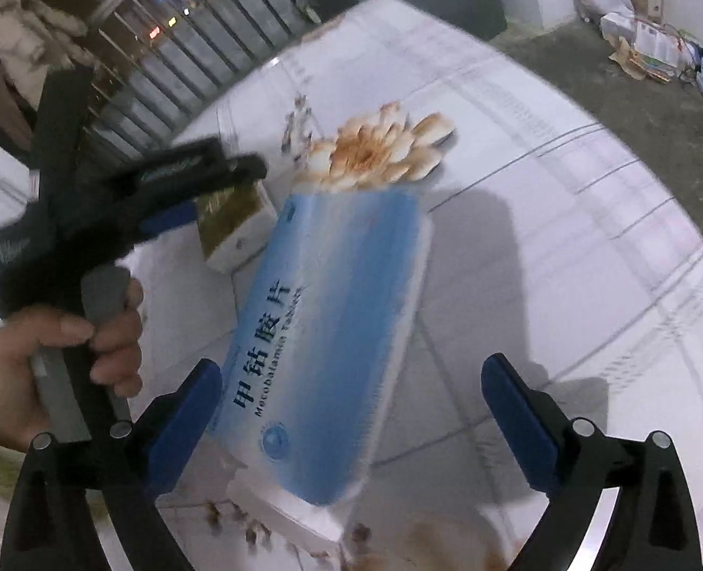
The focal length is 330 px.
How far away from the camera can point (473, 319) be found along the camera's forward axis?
0.13 m

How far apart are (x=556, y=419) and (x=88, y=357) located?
18.2cm

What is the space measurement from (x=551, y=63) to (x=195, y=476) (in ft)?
4.00

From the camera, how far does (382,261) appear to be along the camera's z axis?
122mm

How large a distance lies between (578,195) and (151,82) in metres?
2.42

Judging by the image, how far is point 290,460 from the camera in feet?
0.35

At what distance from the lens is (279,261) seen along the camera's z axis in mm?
145

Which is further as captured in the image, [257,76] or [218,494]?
[257,76]

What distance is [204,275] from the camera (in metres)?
0.22

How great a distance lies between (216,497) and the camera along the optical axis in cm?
14.9

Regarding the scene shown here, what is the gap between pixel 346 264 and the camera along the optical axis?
0.416 ft

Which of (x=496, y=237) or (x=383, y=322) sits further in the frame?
(x=496, y=237)

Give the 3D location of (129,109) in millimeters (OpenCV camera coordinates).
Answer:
(-1538, -1198, 1622)

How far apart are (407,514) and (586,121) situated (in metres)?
0.22

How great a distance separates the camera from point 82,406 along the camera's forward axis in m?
0.10

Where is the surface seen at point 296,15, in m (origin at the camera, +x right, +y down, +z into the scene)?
(-0.361, -1.781, 1.592)

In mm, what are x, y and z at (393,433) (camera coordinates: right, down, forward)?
(17, 61, 125)

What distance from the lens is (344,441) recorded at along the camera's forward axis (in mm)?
105

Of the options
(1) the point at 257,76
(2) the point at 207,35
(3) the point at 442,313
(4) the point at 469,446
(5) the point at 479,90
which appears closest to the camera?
(4) the point at 469,446

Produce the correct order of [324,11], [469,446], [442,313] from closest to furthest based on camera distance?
[469,446] → [442,313] → [324,11]

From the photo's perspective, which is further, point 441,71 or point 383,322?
point 441,71

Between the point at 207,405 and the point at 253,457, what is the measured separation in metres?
0.04

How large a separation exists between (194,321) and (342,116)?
18.4cm
